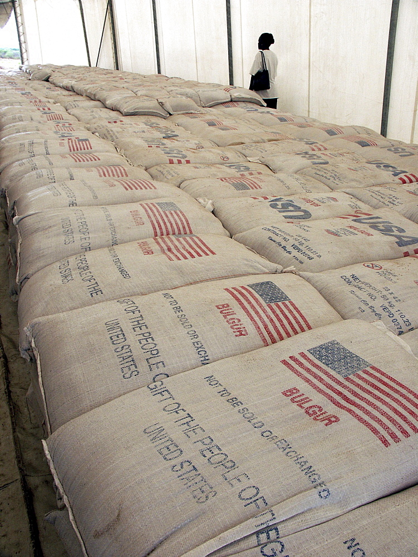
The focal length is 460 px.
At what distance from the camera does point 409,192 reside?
212 cm

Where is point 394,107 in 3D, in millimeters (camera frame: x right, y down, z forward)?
(1944, -1790, 4832)

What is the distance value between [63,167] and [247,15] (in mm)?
5842

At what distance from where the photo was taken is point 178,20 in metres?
8.88

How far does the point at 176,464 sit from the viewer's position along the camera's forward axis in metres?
0.69

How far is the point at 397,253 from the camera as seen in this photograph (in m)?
1.55

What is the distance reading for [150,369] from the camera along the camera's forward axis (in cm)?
93

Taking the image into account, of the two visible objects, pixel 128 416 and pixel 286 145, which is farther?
pixel 286 145

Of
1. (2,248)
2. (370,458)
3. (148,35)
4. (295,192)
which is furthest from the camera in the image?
(148,35)

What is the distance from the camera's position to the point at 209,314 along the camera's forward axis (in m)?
1.08

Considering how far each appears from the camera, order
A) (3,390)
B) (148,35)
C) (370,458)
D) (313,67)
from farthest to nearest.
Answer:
(148,35), (313,67), (3,390), (370,458)

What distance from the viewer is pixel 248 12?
6832 mm

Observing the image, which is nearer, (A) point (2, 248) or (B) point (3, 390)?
(B) point (3, 390)

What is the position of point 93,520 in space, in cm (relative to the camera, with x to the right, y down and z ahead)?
(-17, 35, 67)

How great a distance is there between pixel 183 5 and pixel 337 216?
828cm

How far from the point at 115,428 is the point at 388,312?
77 cm

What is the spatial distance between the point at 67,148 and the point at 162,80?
4.79 meters

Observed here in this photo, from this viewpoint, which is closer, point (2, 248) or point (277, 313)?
point (277, 313)

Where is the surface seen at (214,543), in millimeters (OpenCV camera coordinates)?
(6, 330, 574)

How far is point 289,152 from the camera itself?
2842 millimetres

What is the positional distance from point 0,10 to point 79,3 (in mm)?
3768

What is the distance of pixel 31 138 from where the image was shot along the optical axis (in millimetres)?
2887

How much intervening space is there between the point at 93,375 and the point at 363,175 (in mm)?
1936
